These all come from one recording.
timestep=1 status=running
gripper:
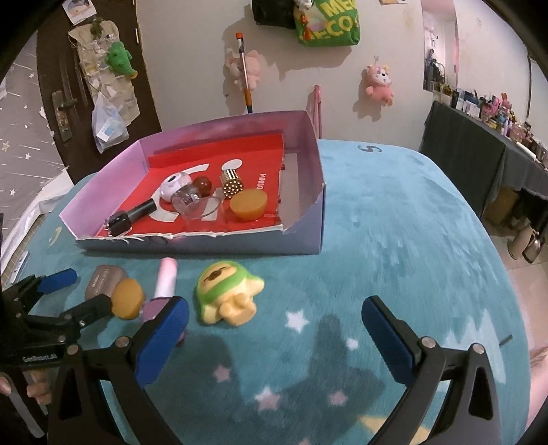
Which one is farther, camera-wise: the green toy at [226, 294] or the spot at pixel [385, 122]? the spot at pixel [385, 122]
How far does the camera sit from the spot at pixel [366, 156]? 29.6 centimeters
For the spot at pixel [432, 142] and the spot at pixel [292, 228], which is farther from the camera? the spot at pixel [432, 142]
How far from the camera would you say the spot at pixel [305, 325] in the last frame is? 13.3 centimeters
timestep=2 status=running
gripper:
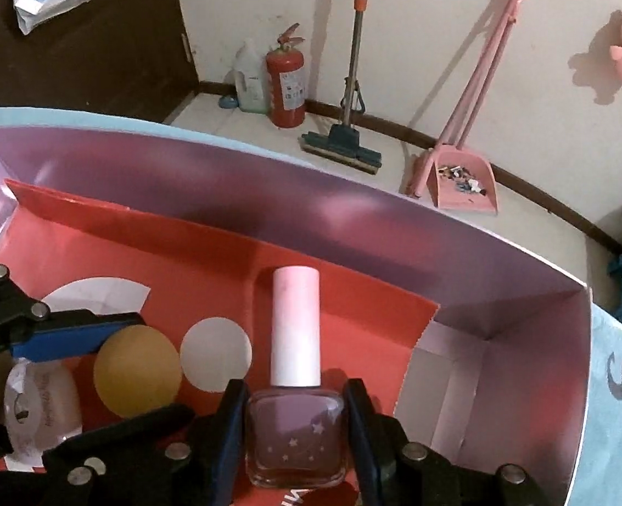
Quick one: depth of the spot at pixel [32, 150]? 12.8 centimeters
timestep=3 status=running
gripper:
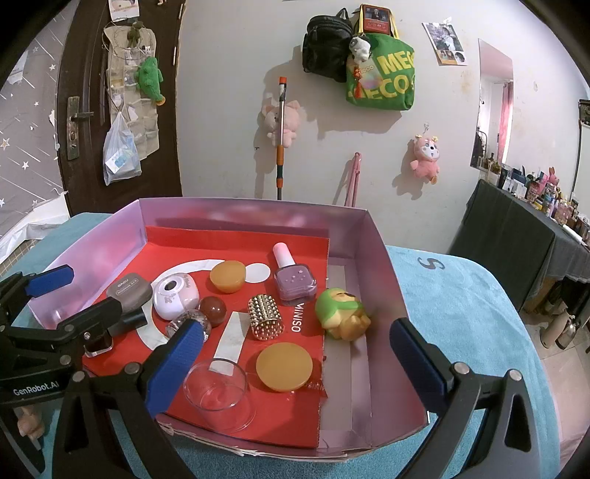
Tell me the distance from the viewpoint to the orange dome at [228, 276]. 21.6 centimeters
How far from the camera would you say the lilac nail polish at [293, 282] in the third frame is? 20.5 centimeters
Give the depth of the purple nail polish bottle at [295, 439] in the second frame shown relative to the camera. 9.3 centimeters
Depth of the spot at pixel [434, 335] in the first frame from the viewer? 10.7 centimeters
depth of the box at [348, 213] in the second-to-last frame 10.0 centimeters
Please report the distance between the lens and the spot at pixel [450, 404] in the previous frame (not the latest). 12.4 centimeters
